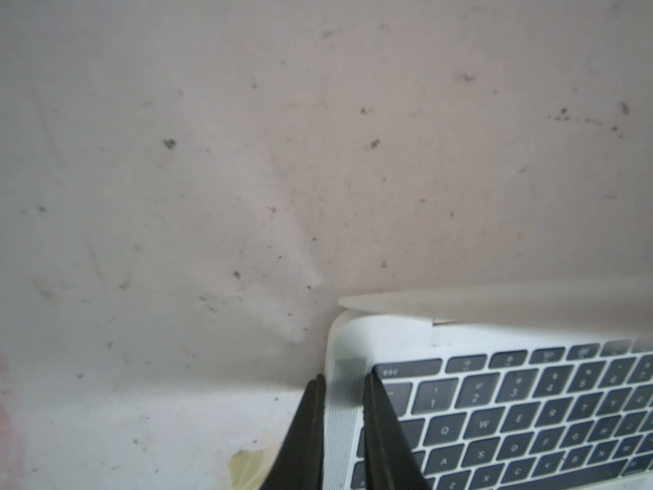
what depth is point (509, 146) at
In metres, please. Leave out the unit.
0.072

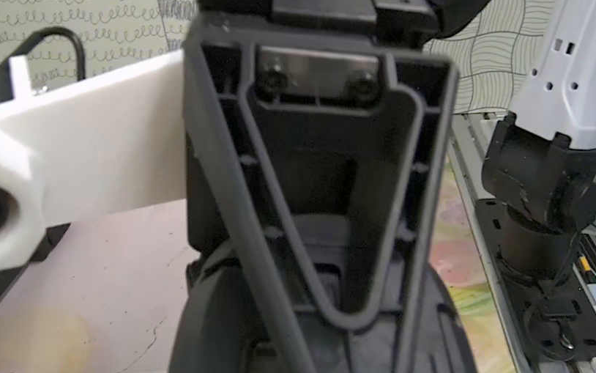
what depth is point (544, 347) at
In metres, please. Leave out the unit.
0.403

